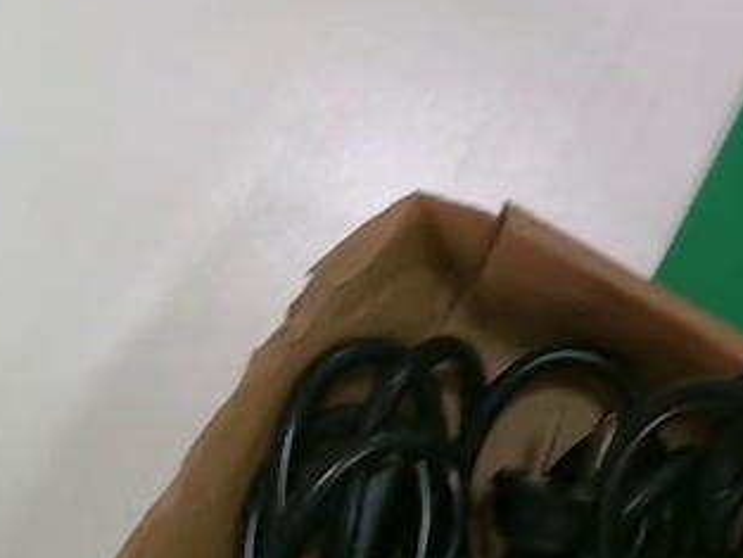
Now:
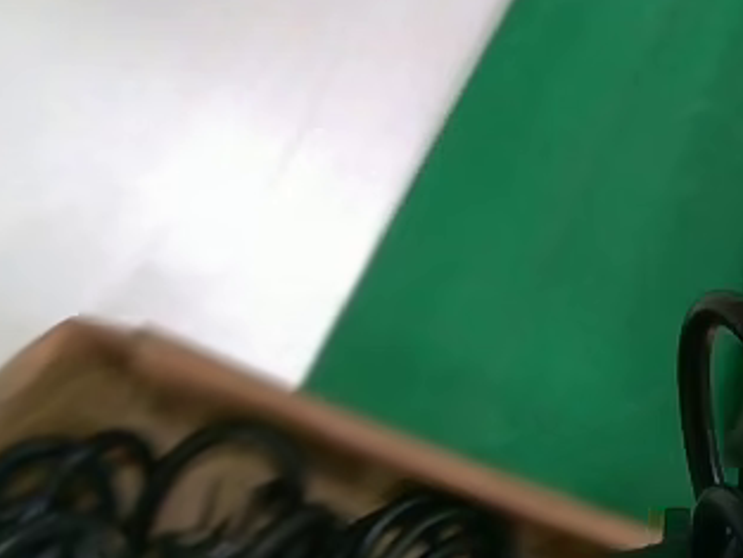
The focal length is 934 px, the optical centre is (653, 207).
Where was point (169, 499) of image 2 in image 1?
[497, 429]
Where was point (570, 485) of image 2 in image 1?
out of view
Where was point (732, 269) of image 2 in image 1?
out of view
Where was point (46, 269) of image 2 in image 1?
[358, 153]
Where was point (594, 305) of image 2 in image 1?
out of view
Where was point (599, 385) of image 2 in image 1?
out of view
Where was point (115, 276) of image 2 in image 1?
[431, 168]
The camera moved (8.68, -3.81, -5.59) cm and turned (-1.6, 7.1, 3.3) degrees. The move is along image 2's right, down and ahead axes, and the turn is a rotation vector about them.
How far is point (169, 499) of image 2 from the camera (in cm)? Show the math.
Same point in image 1: (497, 429)
Lens distortion: small
Corrected for the turn = (497, 429) rotated by (1.6, -7.1, -3.3) degrees = (389, 420)
Parallax in x = 389 - 169 = 220 px
Pixels from centre = 389 - 653 = -264 px
Depth = (focal length × move right - pixels from centre × move ahead) / parallax = (934 × 8.68 - (-264) × (-5.59)) / 220 = (8107.12 - 1475.76) / 220 = 6631.36 / 220 = 30.1 cm
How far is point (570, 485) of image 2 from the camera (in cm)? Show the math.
Same point in image 1: out of view, so can't triangulate
Depth ≈ 34.9 cm
